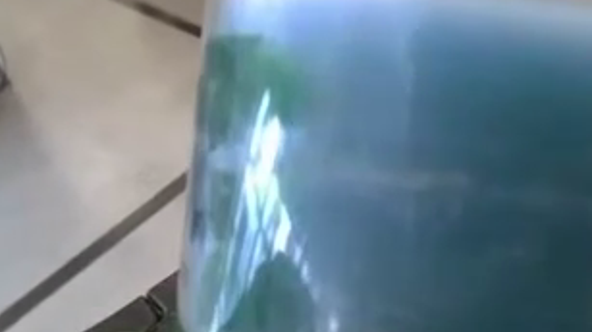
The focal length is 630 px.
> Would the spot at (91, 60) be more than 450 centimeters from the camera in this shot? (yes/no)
No.
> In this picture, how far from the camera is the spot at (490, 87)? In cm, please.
5 centimeters.
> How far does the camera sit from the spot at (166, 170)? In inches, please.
90 inches.
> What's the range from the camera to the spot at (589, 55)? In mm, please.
51 millimeters.
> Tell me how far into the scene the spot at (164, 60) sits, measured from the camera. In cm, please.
286 centimeters.
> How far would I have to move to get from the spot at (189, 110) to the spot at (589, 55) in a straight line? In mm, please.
2538 millimeters.
